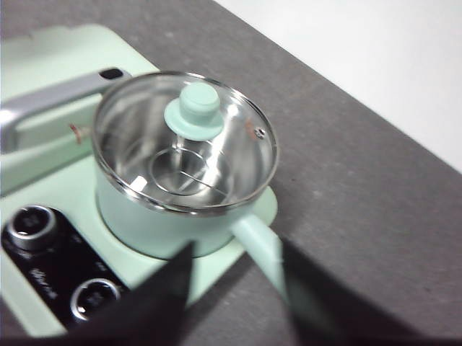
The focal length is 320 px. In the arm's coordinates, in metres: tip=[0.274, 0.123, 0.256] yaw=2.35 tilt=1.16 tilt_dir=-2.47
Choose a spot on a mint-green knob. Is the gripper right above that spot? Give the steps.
Mint-green knob: at (193, 117)
Spot straight below the gripper: below the picture
Gap right in the picture ≈ -0.024 m
Gap up in the picture ≈ 0.138 m
Picture right, in the arm's axes = (cos(yaw), sin(yaw)) = (cos(2.35), sin(2.35)) = (-0.703, 0.711)
Picture up, in the arm's axes = (-sin(yaw), cos(yaw)) = (-0.711, -0.703)
Move = gap right × picture right + gap up × picture up = -0.024 × (-0.703, 0.711) + 0.138 × (-0.711, -0.703) = (-0.081, -0.114) m
New position = tip + move = (0.274, 0.123) + (-0.081, -0.114) = (0.193, 0.009) m
Distance to move = √((-0.081)² + (-0.114)²) = 0.140 m
Lined up (within 0.02 m)? 0.140 ≥ 0.02, so no
